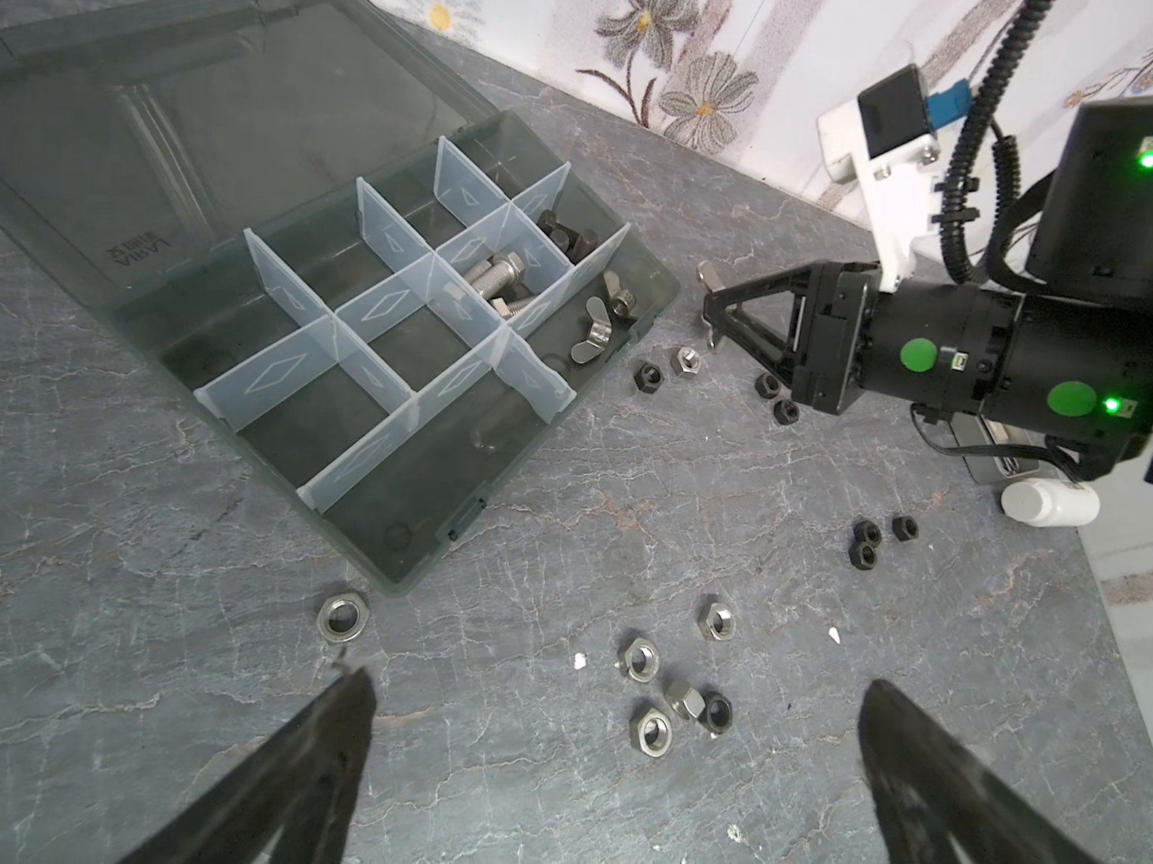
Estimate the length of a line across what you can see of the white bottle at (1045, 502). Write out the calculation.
True span: about 11.1 cm
Edges: (1001, 502), (1099, 502)
Span in the image = 1099 - 1001 = 98 px
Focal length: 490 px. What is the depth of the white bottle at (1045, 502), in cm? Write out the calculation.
Depth = focal length * true span / span in the image = 490 * 11.1 / 98 = 55.5 cm
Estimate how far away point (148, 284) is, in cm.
25.0
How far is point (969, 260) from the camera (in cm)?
24.0
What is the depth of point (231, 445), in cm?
24.0
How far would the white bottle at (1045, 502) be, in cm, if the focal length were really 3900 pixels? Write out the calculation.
Depth = focal length * true span / span in the image = 3900 * 11.1 / 98 = 441.7 cm
